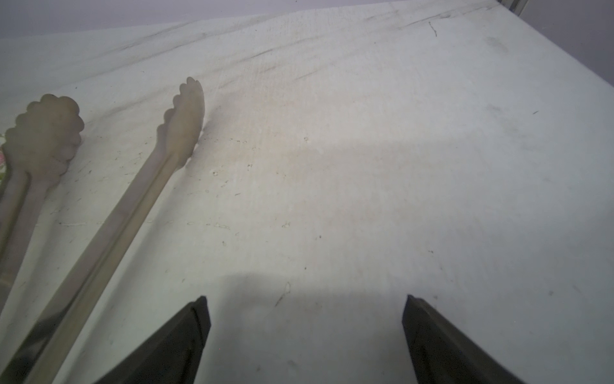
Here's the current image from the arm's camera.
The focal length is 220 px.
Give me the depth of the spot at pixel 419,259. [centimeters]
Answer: Maybe 11.8 cm.
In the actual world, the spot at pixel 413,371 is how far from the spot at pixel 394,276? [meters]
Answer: Somewhere around 0.036 m.
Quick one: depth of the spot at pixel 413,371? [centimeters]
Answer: 9.3 cm, roughly.
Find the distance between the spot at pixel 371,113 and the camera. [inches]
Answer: It's about 7.2 in away.
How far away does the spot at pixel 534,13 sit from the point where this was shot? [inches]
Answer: It's about 11.0 in away.
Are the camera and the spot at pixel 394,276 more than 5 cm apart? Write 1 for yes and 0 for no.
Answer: 1
